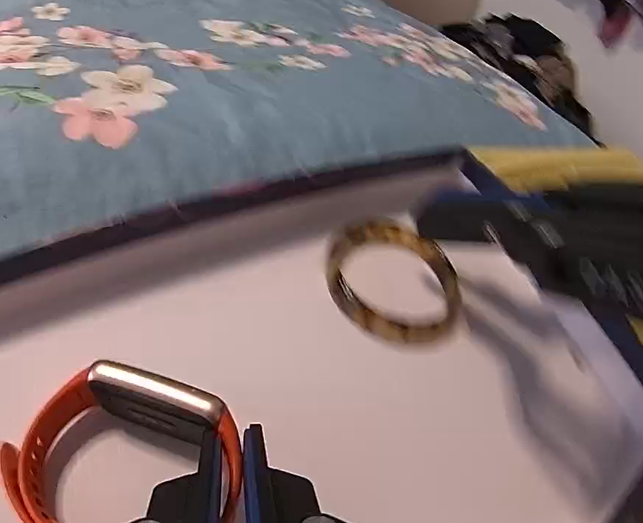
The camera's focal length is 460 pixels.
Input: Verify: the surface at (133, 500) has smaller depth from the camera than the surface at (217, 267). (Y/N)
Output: Y
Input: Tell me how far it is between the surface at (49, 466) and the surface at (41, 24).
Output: 25 inches
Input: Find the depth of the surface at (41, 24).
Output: 20 inches
